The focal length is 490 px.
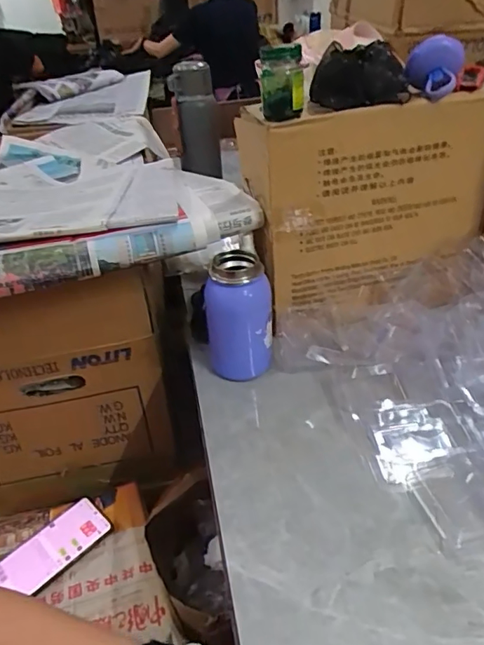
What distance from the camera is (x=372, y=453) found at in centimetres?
48.9

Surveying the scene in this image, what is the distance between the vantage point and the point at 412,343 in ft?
1.888

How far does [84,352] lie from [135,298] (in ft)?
0.356

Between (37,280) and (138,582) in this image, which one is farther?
(138,582)

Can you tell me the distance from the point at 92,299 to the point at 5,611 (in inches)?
15.73

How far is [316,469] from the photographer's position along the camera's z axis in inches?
19.06

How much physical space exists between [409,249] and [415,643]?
1.432ft

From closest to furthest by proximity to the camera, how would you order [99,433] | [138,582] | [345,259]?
1. [345,259]
2. [138,582]
3. [99,433]

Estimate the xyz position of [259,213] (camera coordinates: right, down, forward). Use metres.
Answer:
(0.021, -0.130, 0.585)

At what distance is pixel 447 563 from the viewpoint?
1.300ft

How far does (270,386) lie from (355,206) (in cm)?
23.6

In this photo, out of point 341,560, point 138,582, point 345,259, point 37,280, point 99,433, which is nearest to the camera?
point 341,560

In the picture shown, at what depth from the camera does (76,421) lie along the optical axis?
2.488 feet

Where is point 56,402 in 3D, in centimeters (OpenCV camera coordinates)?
(-27.6, 11.8, 72.9)

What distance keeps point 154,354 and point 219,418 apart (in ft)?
0.690

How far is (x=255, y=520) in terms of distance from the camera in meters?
0.440

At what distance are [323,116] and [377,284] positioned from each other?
23.2 centimetres

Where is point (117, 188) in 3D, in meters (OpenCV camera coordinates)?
(-0.176, -0.189, 0.688)

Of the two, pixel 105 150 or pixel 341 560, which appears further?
pixel 105 150

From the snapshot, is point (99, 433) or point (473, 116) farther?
point (99, 433)

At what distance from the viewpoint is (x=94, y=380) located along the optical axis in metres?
0.717

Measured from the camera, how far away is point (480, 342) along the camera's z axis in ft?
1.817

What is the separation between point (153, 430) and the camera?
800 millimetres
